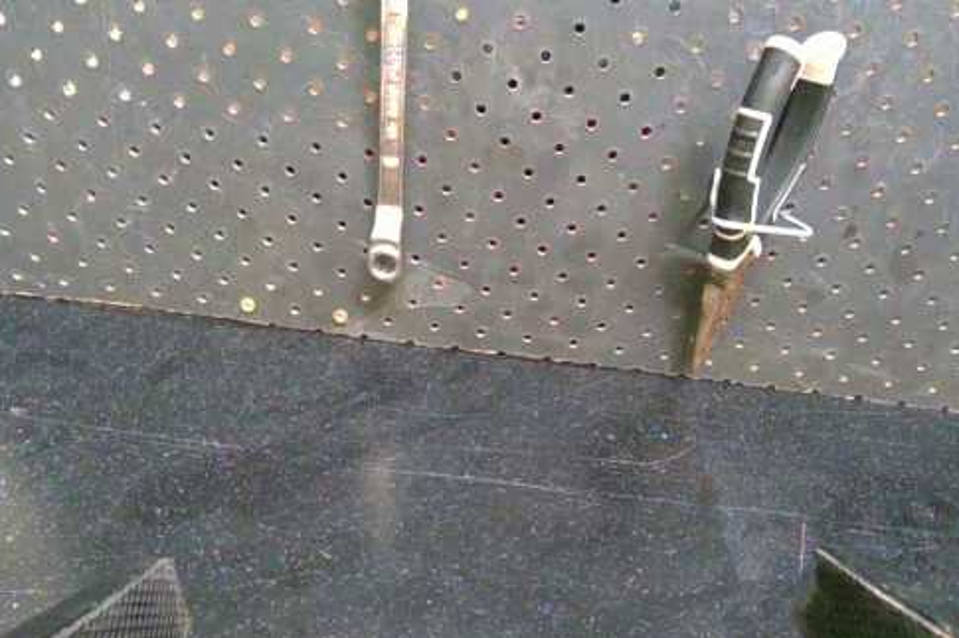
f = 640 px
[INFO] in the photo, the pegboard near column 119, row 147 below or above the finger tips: Above.
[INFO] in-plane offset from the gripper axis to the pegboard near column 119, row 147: Left 19 centimetres, up 3 centimetres.
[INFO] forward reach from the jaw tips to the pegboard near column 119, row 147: 24 centimetres.
